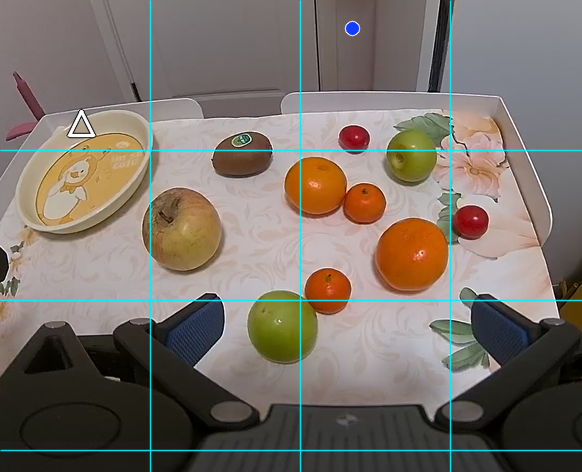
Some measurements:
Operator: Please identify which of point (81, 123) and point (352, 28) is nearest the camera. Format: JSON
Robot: {"estimate": "point (81, 123)"}
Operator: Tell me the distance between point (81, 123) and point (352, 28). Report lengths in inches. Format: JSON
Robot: {"estimate_in": 37.1}
